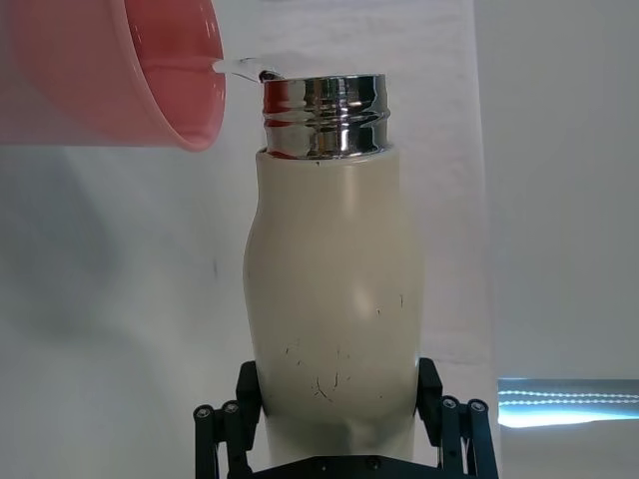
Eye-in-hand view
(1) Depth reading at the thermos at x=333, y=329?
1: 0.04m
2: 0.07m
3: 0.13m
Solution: 3
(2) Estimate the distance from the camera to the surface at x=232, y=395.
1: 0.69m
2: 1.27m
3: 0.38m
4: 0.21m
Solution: 3
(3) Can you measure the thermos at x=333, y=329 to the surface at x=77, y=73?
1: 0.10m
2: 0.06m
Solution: 1
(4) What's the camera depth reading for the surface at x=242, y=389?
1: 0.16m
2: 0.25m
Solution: 1
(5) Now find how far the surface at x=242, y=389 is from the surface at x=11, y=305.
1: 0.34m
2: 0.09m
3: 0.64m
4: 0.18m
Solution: 2
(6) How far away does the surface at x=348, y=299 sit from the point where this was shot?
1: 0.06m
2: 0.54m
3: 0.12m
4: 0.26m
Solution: 3
